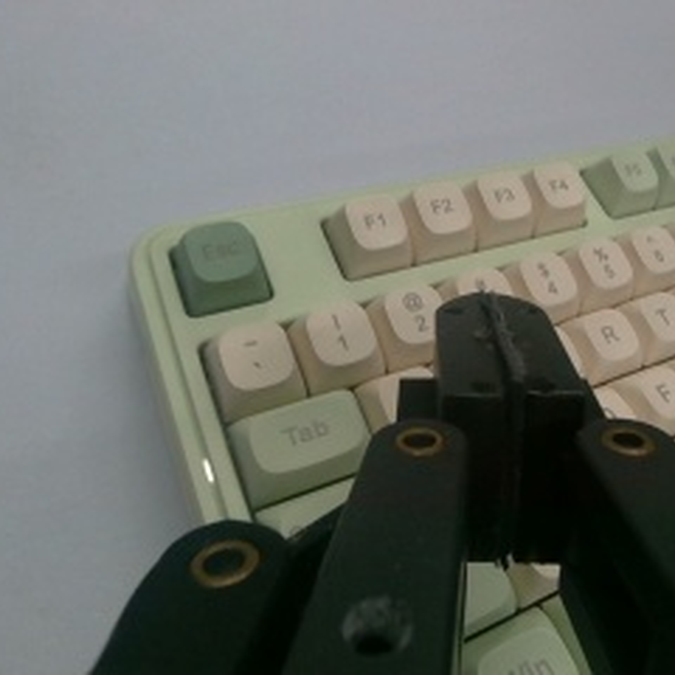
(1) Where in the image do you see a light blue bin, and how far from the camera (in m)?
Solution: I can't tell, because I don't see any light blue bin.
